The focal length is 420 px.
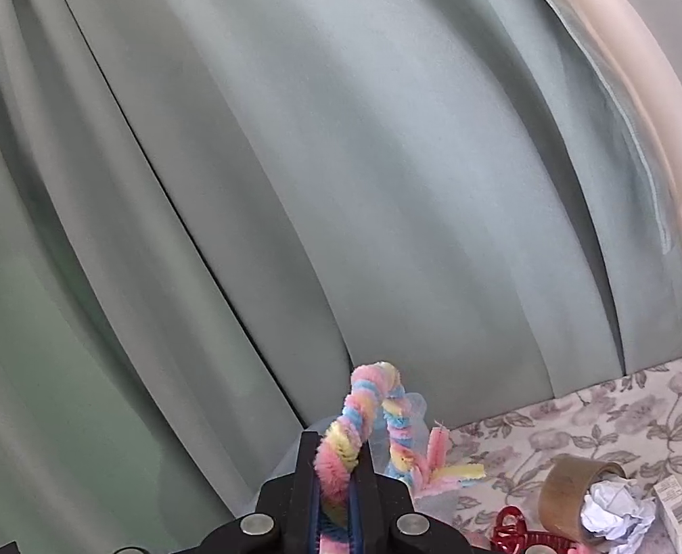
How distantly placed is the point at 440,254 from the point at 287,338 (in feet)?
0.830

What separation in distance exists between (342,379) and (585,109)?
496mm

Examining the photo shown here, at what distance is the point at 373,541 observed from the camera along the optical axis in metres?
0.069

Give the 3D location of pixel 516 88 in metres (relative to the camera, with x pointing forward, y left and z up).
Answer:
(0.399, -0.193, 0.214)

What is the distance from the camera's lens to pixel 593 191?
388 mm

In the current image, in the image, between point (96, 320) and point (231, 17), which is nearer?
point (231, 17)

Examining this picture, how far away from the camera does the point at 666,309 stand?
417 mm

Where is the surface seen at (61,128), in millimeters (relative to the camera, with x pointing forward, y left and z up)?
(474, 394, 229)

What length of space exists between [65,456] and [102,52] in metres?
0.609

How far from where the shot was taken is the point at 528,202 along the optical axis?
0.422 m

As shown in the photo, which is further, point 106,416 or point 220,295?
point 220,295

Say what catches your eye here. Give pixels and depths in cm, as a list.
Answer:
- tape roll (574, 489): 29.7 cm

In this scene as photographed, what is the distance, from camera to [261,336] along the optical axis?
597 mm

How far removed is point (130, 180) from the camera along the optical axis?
526 mm

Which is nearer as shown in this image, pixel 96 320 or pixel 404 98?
pixel 404 98

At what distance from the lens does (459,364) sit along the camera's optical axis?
21.97 inches

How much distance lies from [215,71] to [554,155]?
1.385ft

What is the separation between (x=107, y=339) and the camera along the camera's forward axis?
0.491 m
